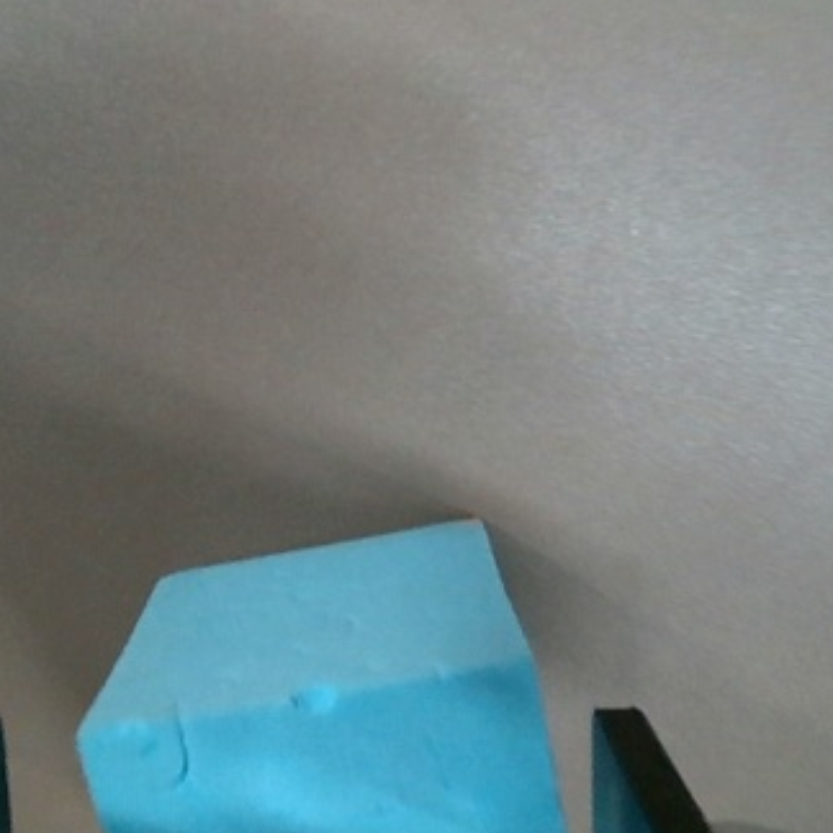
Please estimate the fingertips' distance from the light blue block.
about 0.039 meters
